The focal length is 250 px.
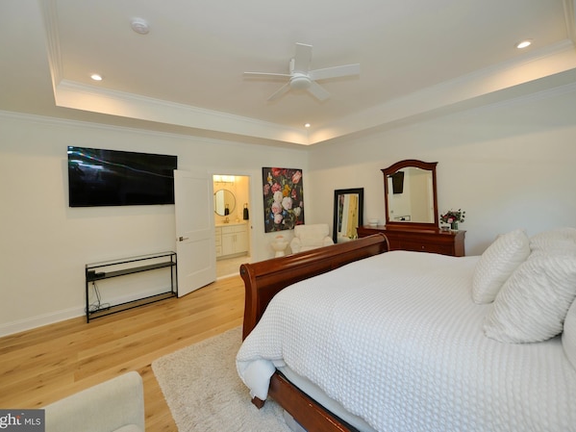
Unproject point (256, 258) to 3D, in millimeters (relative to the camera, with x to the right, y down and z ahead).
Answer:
(-646, 852, 4986)

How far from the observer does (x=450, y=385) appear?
34.8 inches

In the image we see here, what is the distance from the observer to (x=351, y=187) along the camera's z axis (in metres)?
4.94

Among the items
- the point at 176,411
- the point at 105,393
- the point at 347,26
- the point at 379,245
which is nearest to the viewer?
the point at 105,393

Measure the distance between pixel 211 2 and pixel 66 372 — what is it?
3.18 metres

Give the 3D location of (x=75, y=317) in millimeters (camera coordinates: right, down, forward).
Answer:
(-2750, 1306, 3154)

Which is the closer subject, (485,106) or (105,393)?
(105,393)

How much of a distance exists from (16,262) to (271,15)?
3.80 m

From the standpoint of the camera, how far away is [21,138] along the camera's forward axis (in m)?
2.86

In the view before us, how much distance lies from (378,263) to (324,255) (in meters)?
0.48

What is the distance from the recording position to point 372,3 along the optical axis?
1861 millimetres

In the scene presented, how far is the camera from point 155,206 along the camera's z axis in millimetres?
3788

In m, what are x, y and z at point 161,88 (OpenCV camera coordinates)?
(-1.54, -1.54, 2.97)

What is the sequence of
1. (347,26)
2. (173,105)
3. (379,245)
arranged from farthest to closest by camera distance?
(173,105) → (379,245) → (347,26)

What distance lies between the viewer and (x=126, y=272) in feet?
10.8

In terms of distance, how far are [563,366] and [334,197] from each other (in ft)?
14.7

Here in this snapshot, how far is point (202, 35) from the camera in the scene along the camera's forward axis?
2098 mm

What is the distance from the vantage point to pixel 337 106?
378 cm

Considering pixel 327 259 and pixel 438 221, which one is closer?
pixel 327 259

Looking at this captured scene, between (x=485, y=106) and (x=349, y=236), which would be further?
(x=349, y=236)

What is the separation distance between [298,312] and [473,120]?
3.65 meters

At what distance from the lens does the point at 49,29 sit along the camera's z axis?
183cm

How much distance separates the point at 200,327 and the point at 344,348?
2152 millimetres
